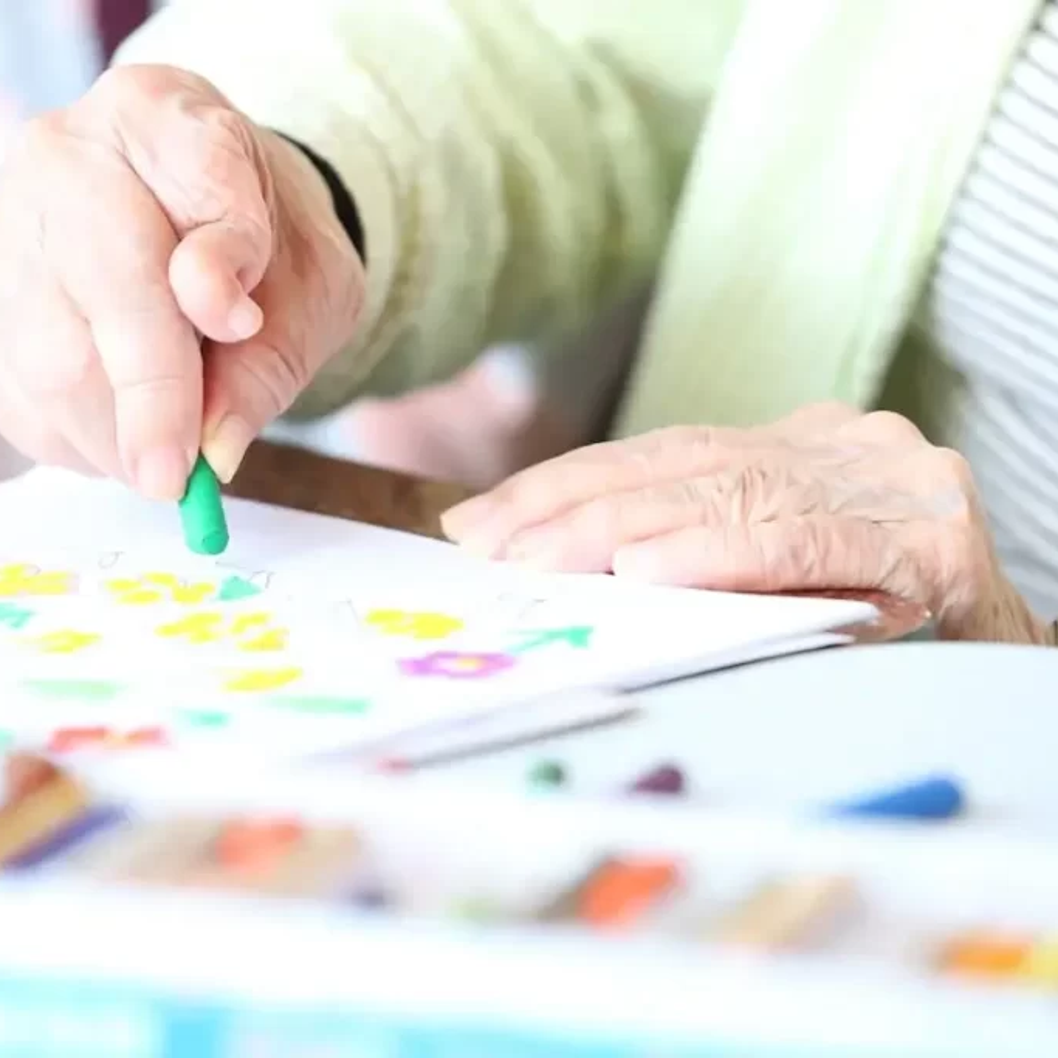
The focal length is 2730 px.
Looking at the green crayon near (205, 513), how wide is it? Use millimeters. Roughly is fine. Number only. 11
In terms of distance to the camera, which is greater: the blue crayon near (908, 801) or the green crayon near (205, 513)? green crayon
